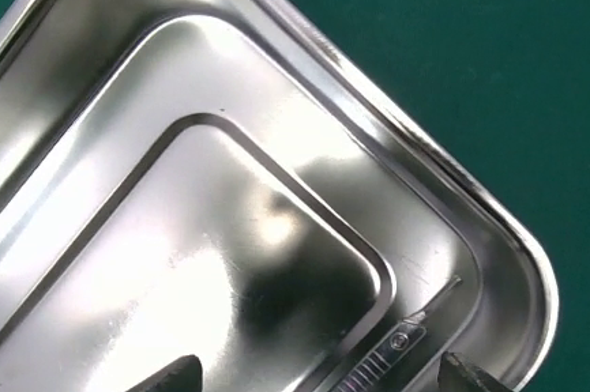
How much farther forward along the gripper's axis is the steel tray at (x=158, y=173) than the fingertips? Report lengths in centimetres. Answer: 6.0
sideways offset the steel tray vs gripper
Report lengths in centimetres. Count left as positive. Answer: +5.5
